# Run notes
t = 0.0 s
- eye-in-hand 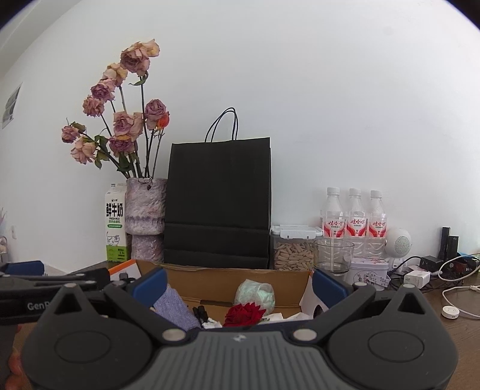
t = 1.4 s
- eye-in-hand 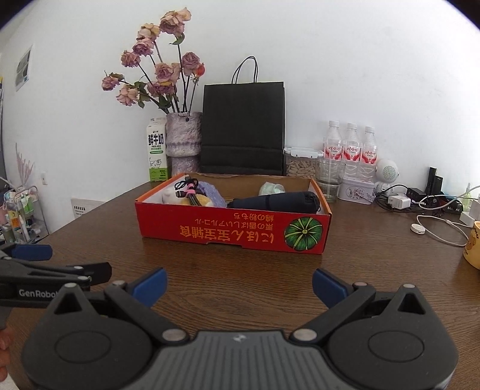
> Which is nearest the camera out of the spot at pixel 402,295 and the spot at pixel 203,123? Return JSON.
{"estimate": "spot at pixel 402,295"}
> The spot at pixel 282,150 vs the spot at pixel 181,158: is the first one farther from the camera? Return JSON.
{"estimate": false}
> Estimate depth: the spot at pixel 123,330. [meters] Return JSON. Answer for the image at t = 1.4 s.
{"estimate_m": 0.05}
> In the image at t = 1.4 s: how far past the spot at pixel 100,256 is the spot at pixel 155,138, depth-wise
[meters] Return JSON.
{"estimate_m": 0.39}
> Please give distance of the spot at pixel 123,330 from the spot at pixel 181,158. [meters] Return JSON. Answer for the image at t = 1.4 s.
{"estimate_m": 0.72}
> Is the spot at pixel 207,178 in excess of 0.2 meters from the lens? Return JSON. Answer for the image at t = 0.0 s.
{"estimate": true}
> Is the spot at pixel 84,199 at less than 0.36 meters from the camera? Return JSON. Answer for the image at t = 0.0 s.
{"estimate": false}
